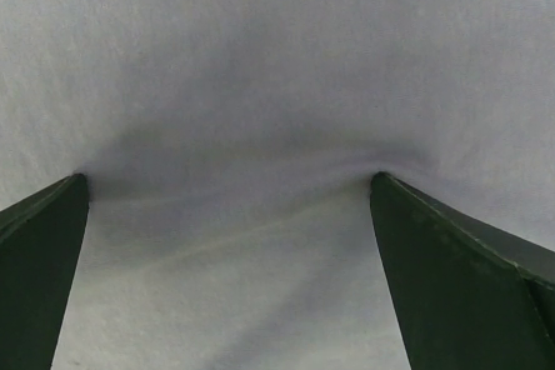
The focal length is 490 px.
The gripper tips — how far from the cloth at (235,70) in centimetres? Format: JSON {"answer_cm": 3.5}
